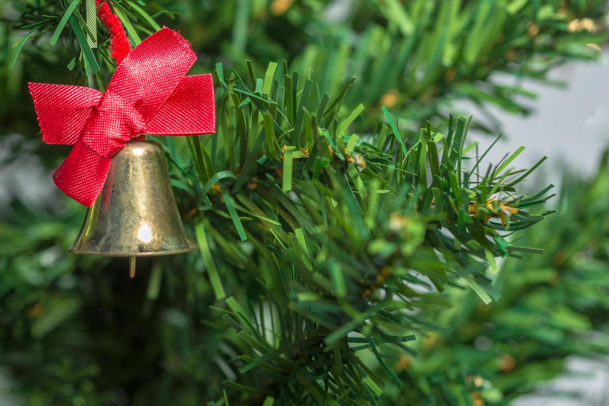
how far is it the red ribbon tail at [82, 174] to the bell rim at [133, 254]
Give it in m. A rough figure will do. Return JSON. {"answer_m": 0.02}
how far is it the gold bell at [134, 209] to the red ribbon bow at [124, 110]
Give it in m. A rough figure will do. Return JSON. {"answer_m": 0.02}
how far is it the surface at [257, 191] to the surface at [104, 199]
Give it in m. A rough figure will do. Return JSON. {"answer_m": 0.03}
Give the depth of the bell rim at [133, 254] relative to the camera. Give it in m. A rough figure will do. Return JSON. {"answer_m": 0.14}
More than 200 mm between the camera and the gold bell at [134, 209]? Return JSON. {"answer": false}
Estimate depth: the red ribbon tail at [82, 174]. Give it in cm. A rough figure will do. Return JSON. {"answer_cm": 15}
